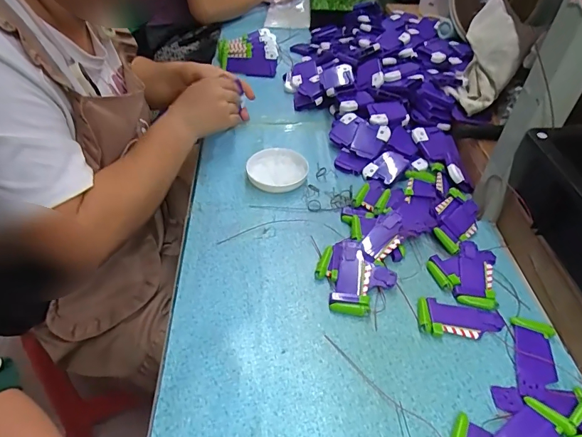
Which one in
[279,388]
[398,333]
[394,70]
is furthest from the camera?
[394,70]

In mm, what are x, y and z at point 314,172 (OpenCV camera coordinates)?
(36, -70, 619)

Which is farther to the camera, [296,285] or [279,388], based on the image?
[296,285]

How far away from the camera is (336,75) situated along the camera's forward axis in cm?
76.5

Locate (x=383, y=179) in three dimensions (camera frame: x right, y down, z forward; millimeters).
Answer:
(137, -58, 602)

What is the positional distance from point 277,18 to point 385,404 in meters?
1.053

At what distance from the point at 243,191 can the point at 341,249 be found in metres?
0.188

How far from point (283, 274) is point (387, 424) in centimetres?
19.6

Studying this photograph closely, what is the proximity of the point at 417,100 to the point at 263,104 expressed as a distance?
27.7 cm

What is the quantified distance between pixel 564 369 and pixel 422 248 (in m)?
0.191

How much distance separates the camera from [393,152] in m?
0.631

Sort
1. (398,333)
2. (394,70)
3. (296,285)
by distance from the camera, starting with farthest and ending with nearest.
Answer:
1. (394,70)
2. (296,285)
3. (398,333)

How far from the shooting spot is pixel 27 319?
672 millimetres

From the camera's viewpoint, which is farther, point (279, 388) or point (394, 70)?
point (394, 70)

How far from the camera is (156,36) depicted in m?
1.158

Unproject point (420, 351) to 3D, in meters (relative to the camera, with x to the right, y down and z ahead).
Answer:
(0.134, 0.138, 0.422)

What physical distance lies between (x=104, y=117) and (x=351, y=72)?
0.437 metres

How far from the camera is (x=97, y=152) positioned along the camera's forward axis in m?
0.555

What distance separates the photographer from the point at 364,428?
0.368 m

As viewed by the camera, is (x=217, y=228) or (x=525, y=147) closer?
(x=525, y=147)

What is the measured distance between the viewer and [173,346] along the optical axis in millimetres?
421

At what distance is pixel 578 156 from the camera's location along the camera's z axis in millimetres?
437

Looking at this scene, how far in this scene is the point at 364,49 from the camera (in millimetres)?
775
